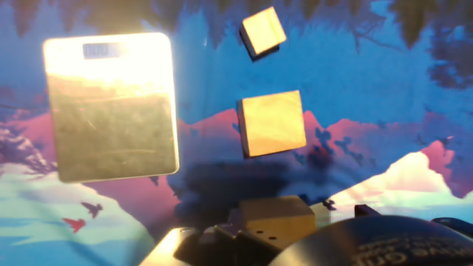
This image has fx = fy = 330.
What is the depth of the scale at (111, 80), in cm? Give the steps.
Real span ≈ 12.5 cm
Opposite edges: (106, 36), (118, 178)
Span in pixels = √((118 − 106)² + (178 − 36)²) = 143 px
Distance from the camera = focal length × real span ÷ span in pixels = 330 × 12.5 ÷ 143 = 28.8 cm
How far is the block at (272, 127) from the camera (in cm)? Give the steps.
Real span ≈ 4.7 cm
Opposite edges: (267, 95), (276, 152)
Span in pixels = √((276 − 267)² + (152 − 95)²) = 58 px
Distance from the camera = focal length × real span ÷ span in pixels = 330 × 4.7 ÷ 58 = 26.7 cm
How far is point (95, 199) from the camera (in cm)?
31.2
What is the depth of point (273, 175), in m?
0.33
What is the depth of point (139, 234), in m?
0.32
